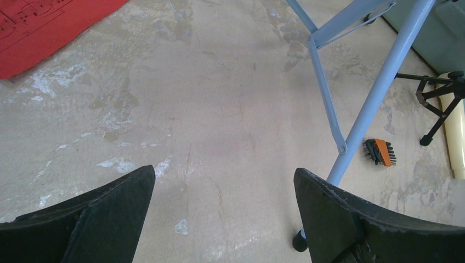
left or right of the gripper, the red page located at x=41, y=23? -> Left.
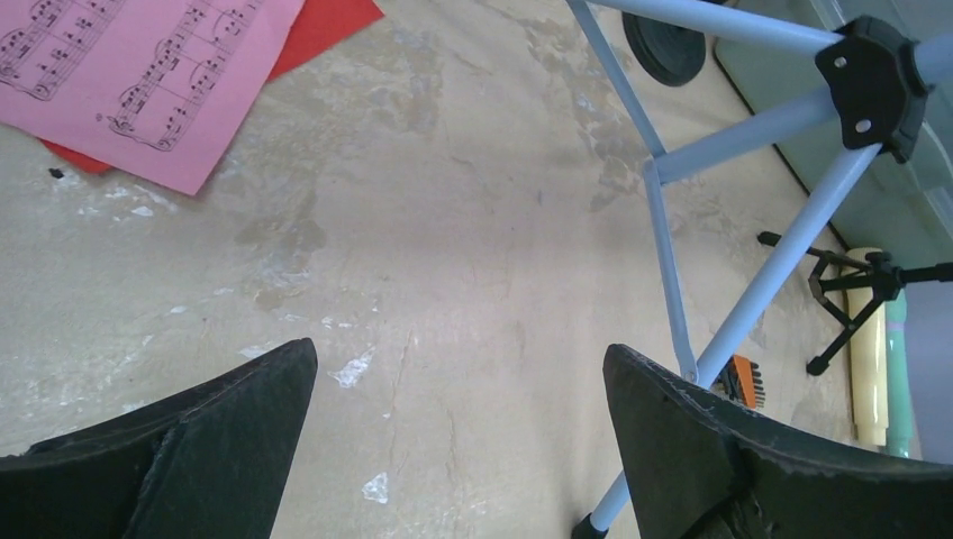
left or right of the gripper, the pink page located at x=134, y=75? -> Left.
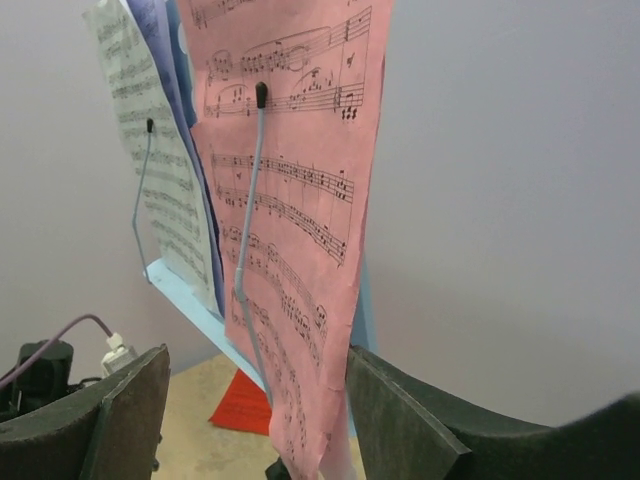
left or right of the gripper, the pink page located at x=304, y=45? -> Right.
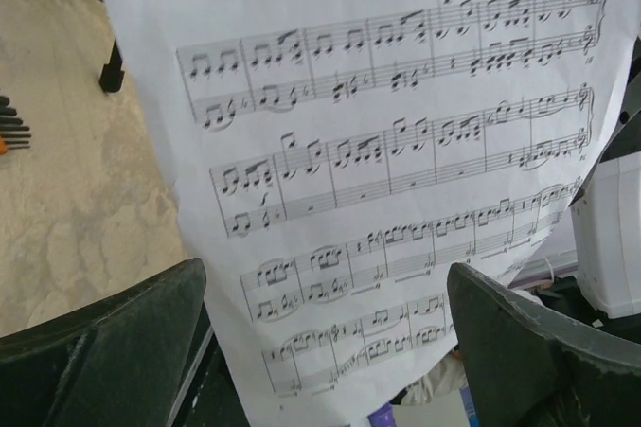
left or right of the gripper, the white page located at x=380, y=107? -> Right.
